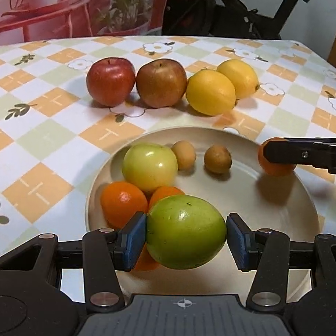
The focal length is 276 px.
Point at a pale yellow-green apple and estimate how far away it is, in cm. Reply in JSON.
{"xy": [150, 168], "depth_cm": 22.4}
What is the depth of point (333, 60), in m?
0.850
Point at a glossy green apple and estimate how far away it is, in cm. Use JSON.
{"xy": [185, 237], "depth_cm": 13.1}
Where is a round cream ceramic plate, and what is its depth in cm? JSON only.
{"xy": [279, 217], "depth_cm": 24.8}
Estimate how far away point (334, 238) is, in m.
0.090
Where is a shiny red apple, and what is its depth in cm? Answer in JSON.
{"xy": [110, 82], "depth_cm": 30.6}
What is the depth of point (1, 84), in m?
0.360
